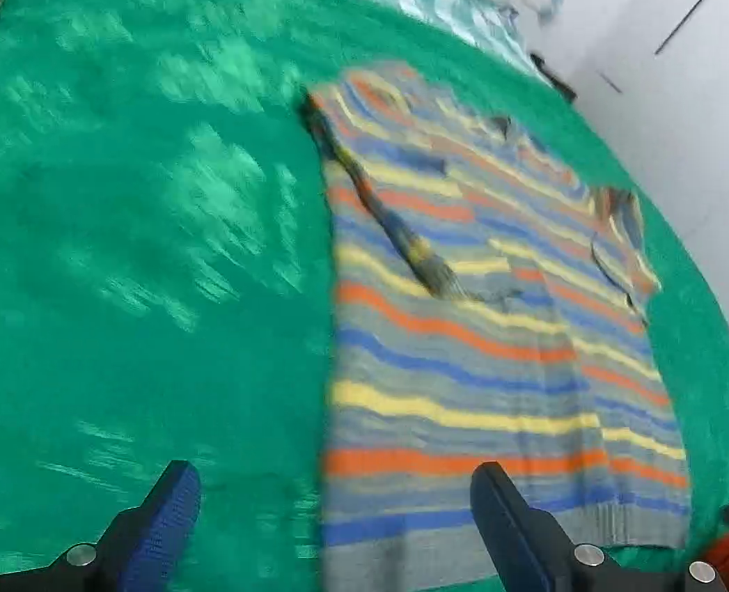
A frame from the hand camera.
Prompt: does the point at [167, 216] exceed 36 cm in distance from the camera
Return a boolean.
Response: false

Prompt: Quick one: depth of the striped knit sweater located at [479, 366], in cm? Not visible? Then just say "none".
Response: 22.0 cm

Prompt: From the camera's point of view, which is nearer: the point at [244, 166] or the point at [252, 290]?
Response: the point at [252, 290]

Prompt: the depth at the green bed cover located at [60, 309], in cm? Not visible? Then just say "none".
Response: 13.5 cm

